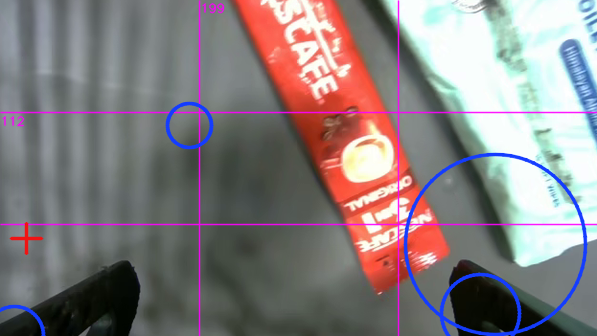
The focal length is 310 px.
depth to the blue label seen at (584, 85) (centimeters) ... 9
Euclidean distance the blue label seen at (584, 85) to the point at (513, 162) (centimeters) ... 3
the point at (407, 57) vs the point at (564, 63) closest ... point at (564, 63)
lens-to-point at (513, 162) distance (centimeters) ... 10
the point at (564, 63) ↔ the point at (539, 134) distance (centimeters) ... 2
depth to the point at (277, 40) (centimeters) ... 10
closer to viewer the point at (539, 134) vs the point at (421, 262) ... point at (539, 134)
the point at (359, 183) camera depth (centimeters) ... 11
